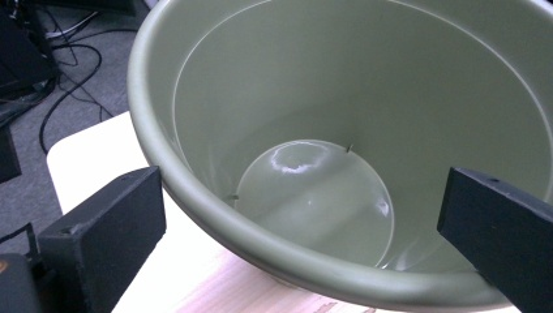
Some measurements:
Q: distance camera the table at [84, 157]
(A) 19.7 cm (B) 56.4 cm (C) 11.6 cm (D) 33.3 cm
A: D
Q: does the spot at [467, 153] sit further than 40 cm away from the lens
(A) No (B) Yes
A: A
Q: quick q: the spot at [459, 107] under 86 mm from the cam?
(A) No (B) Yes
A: A
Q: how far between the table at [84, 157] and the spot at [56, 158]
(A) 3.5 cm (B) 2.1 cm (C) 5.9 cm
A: A
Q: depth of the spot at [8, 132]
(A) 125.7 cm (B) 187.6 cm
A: A
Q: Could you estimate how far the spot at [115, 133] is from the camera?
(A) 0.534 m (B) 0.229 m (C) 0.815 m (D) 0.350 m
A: D
